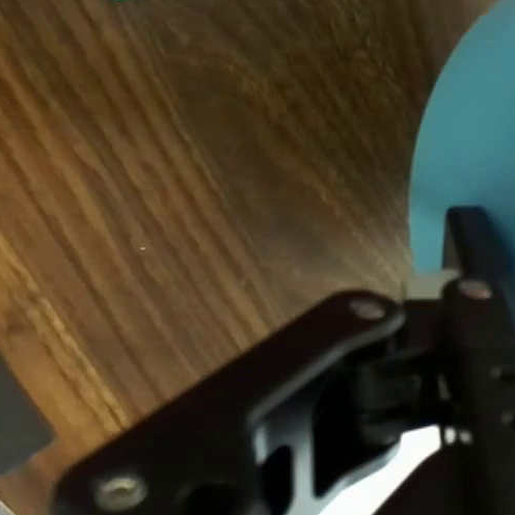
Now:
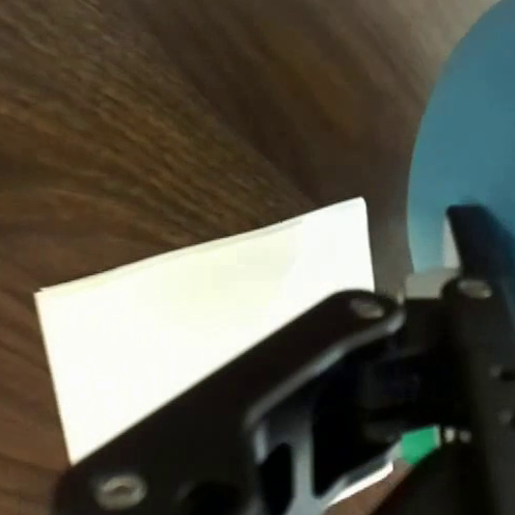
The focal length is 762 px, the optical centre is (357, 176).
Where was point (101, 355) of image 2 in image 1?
hidden
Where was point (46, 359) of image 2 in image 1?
hidden
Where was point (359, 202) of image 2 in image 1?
out of view
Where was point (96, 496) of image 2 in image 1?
on the gripper
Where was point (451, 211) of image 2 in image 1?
on the gripper
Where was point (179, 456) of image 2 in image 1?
on the gripper
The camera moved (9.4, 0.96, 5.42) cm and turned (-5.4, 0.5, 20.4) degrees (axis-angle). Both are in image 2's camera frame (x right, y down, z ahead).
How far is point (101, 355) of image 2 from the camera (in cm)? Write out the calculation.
Same point in image 1: hidden, so can't triangulate
Estimated depth ≈ 24.8 cm
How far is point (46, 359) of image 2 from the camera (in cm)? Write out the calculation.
Same point in image 1: hidden, so can't triangulate
Estimated depth ≈ 23.8 cm
